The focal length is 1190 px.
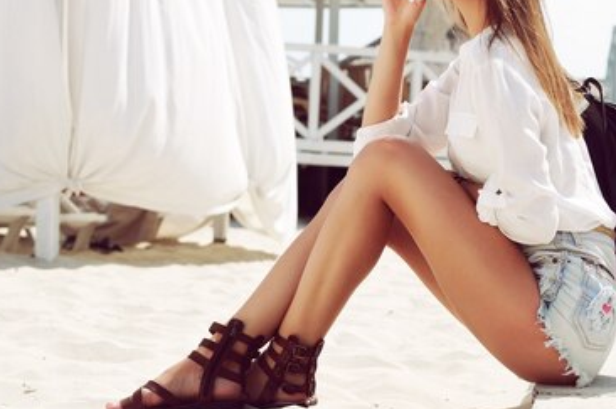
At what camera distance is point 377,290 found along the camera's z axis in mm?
5930

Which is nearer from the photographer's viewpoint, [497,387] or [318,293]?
[318,293]

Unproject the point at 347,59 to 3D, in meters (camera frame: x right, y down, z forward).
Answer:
(0.45, -1.66, 13.58)

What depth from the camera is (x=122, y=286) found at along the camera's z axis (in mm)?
5525

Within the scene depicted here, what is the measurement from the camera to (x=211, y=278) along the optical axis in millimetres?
6176

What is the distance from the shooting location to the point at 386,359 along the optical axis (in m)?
3.85

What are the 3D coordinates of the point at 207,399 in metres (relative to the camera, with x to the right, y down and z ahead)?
(-0.23, 0.45, 2.78)

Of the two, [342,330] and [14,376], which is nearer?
[14,376]

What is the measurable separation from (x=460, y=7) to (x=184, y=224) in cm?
569

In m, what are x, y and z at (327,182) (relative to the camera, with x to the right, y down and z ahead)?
(0.20, -0.23, 12.55)

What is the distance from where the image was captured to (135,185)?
6.38 meters

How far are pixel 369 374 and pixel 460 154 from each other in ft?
3.69

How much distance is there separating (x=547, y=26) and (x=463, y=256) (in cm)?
56

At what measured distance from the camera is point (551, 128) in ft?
8.24

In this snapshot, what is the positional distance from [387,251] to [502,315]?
5.72 m

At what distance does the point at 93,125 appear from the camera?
6156mm

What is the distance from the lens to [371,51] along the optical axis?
9954mm

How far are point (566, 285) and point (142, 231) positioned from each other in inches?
215

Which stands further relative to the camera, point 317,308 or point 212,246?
point 212,246

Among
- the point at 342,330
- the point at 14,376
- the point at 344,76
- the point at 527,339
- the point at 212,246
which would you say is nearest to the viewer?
the point at 527,339

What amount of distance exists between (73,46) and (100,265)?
117cm

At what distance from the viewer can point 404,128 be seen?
2984mm

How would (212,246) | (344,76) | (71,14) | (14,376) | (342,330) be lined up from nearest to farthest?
(14,376) < (342,330) < (71,14) < (212,246) < (344,76)
